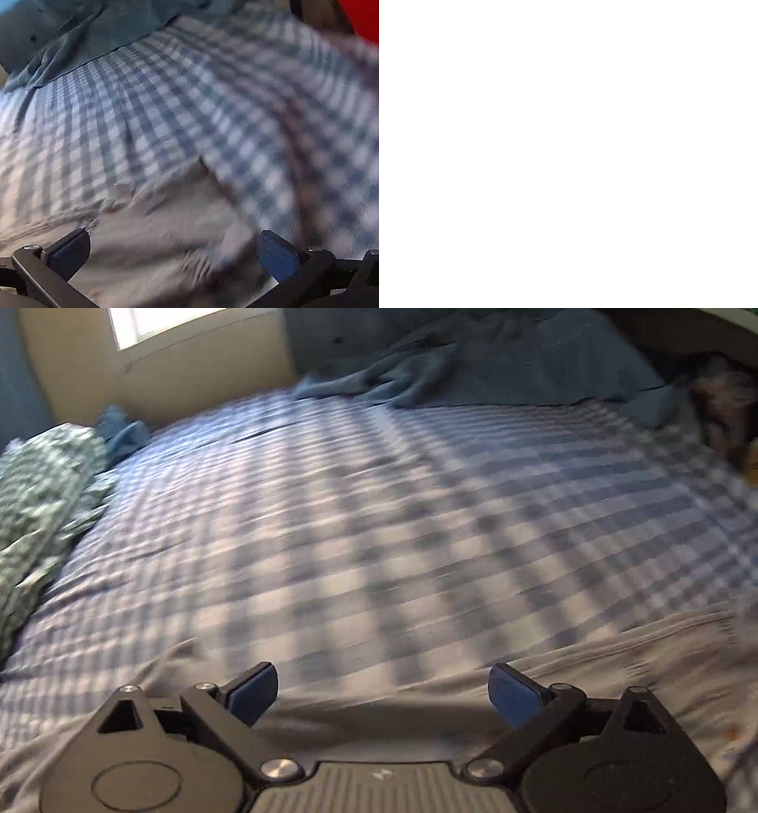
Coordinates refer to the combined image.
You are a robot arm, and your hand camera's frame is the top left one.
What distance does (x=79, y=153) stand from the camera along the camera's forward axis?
35.3 cm

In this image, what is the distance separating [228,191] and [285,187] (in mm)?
50

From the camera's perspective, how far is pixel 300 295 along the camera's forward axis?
6.3 centimetres

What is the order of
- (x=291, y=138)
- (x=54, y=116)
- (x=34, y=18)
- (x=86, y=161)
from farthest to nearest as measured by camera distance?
(x=34, y=18) > (x=54, y=116) > (x=86, y=161) > (x=291, y=138)

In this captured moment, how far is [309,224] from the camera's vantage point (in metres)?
0.181

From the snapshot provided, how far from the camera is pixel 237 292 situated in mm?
163

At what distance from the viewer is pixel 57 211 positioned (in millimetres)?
282

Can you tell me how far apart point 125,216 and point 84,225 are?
1.81 inches

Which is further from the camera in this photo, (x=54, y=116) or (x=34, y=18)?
(x=34, y=18)

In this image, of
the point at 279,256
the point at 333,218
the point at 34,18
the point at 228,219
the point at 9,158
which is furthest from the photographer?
the point at 34,18

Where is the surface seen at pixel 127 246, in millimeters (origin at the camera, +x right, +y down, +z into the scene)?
(-51, 76, 220)

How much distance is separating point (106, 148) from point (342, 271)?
30.7cm

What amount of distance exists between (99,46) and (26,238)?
0.614 m

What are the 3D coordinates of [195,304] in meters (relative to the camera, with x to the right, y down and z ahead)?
(0.005, 0.097, 0.165)

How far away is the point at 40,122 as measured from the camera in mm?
490

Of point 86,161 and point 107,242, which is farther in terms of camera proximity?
point 86,161

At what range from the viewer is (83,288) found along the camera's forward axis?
0.199m

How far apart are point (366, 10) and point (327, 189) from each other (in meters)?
0.224

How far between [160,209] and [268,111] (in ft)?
0.447

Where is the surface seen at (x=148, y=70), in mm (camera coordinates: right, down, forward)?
(-71, -147, 482)

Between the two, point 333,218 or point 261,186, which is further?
point 261,186

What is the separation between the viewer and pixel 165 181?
26.5 centimetres

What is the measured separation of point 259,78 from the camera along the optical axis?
335 mm
